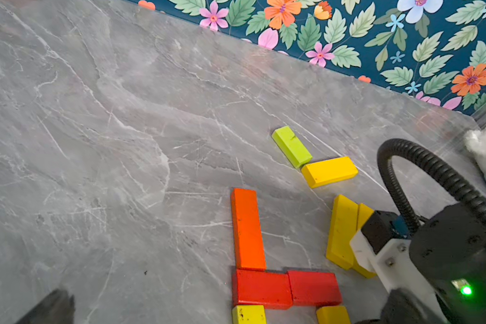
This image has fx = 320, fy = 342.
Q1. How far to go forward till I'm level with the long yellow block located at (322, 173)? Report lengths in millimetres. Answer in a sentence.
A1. Projected onto the approach axis, the distance from the fingertips to the long yellow block located at (322, 173) comes to 319 millimeters.

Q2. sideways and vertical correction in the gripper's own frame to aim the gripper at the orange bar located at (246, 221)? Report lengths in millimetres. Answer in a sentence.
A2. In the end effector's frame, pointing the fingers straight at the orange bar located at (246, 221) calls for a shift of 12 millimeters right and 169 millimeters down.

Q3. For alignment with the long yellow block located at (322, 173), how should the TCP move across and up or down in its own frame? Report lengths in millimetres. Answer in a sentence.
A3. To center the long yellow block located at (322, 173) on the tool axis, the gripper moves 126 millimeters right and 182 millimeters down.

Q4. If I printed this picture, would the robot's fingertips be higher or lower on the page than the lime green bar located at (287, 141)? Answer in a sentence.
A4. In the picture, the robot's fingertips appear lower than the lime green bar located at (287, 141).

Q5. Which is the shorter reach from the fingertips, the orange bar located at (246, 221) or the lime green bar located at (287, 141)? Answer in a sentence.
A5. Comparing distances from the fingertips to the orange bar located at (246, 221) and to the lime green bar located at (287, 141), the shorter one belongs to the orange bar.

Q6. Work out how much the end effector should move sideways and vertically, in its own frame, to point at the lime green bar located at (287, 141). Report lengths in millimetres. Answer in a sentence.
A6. To center the lime green bar located at (287, 141) on the tool axis, the gripper moves 77 millimeters right and 151 millimeters down.

